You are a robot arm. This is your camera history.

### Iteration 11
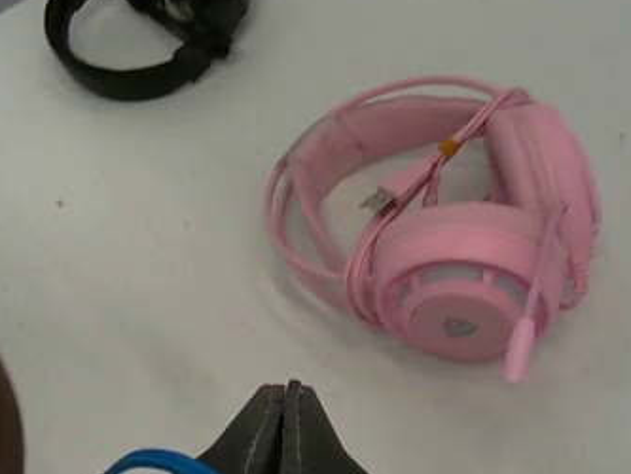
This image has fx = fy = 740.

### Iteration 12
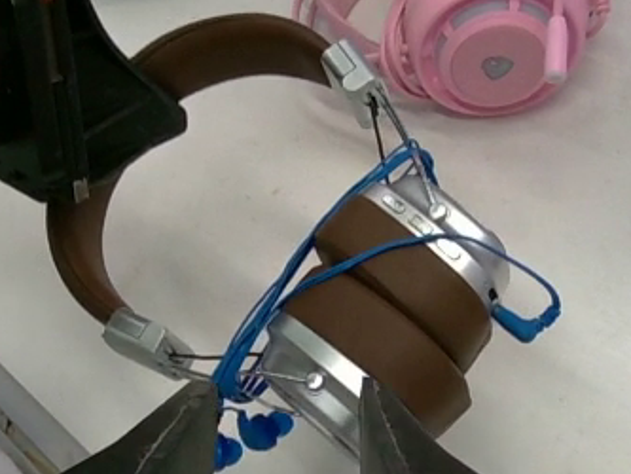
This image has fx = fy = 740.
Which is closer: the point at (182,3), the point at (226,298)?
The point at (226,298) is closer.
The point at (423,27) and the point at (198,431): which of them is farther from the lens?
The point at (423,27) is deeper.
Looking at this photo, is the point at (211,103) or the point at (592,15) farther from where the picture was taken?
It would be the point at (211,103).
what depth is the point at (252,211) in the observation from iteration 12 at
Roughly 498 mm from the viewpoint.
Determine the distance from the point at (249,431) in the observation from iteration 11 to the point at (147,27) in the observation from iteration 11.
I'd say 610 mm.
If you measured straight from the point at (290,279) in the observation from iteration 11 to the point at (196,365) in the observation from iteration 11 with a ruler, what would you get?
It's about 84 mm.
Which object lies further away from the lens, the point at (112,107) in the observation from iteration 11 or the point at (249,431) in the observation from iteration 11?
It's the point at (112,107) in the observation from iteration 11.
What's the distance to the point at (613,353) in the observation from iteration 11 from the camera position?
Around 429 mm.
